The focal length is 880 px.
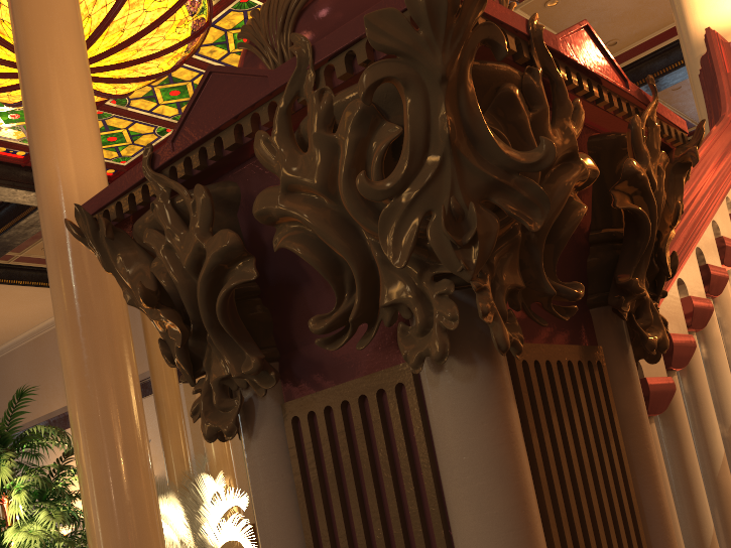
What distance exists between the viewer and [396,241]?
2.15 ft

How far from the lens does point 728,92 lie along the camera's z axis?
7.13ft

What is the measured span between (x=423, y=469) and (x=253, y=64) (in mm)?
425

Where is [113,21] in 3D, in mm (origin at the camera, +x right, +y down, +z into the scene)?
(-2222, -2167, 8098)

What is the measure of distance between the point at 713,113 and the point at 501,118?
173 cm

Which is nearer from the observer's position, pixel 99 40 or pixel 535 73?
pixel 535 73

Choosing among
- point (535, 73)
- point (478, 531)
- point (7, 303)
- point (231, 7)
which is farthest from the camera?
point (7, 303)

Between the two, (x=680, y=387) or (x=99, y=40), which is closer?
(x=680, y=387)

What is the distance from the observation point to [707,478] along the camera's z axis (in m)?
1.38

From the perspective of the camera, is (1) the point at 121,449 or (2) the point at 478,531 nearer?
(2) the point at 478,531

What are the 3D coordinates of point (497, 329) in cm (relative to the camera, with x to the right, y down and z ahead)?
(10, 4, 64)

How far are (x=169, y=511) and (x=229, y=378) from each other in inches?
401

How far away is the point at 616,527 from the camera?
774 mm

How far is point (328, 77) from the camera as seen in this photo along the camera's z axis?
0.68 m

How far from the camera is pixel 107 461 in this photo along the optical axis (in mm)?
4038

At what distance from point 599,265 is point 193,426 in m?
15.1

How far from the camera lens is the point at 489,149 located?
64 centimetres

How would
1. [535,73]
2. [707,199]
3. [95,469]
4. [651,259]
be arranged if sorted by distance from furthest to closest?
[95,469] → [707,199] → [651,259] → [535,73]

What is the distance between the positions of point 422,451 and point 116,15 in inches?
316

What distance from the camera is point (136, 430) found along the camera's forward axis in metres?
4.16

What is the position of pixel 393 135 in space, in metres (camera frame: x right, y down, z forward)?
(0.02, -0.10, 0.66)

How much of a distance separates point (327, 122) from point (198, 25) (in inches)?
342

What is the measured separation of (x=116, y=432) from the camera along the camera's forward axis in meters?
4.09
